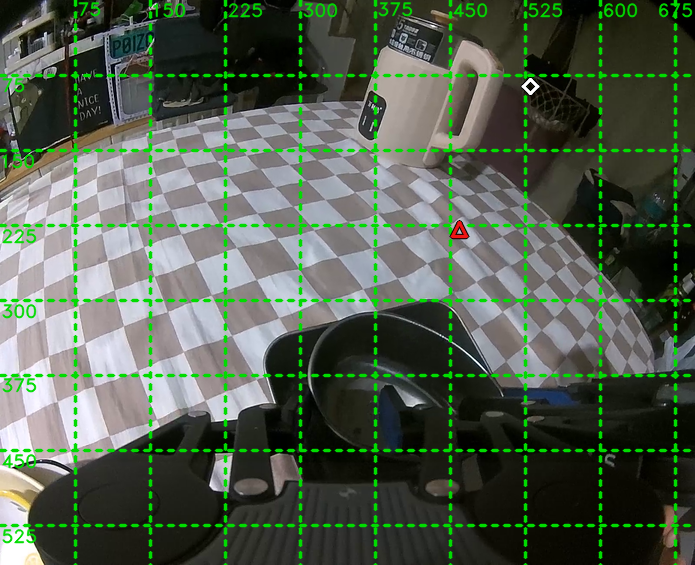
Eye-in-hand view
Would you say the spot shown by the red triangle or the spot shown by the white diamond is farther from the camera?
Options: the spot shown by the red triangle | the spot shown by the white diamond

the spot shown by the white diamond

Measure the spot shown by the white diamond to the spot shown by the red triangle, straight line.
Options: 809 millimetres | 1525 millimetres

1525 millimetres

